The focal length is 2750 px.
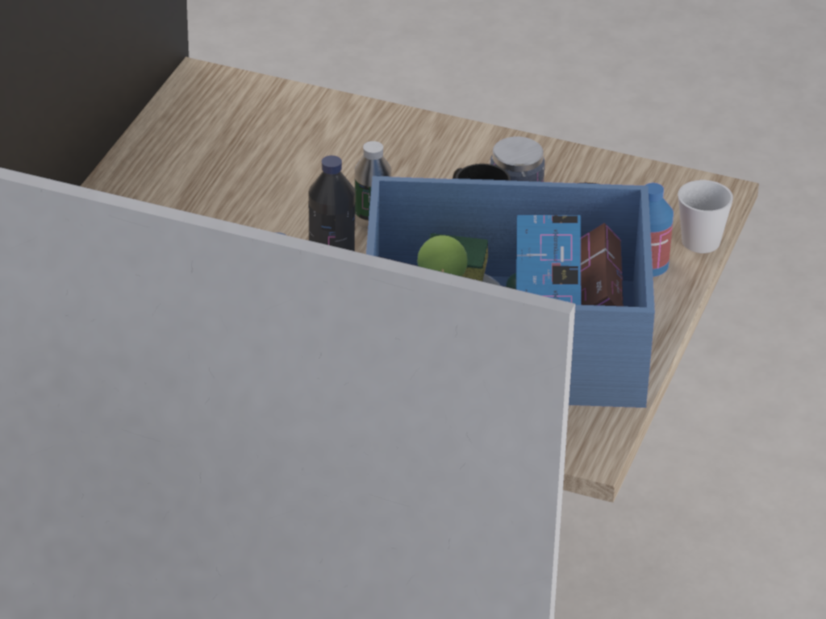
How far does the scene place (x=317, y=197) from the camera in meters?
4.013

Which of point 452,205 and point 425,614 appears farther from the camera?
point 452,205

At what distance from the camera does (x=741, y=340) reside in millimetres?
5058

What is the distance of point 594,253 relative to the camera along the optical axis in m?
3.937

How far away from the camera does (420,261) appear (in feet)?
12.844

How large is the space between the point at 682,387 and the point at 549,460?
1687 millimetres

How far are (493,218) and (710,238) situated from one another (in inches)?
13.62

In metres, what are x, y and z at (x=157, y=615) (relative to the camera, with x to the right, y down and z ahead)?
(-0.345, 0.413, 3.709)

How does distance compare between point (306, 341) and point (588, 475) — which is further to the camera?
point (588, 475)

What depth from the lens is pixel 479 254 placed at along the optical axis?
3.974 m

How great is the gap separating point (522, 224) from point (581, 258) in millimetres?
131

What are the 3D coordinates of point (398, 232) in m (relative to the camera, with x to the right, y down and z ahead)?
(-0.021, -0.113, 4.038)

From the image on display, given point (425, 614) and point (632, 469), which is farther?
point (632, 469)

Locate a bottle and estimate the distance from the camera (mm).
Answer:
(331, 207), 4011 mm

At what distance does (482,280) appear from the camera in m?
3.984

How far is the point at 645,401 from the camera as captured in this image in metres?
3.844

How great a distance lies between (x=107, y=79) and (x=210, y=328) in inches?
39.22

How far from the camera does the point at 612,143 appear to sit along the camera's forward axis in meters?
5.557
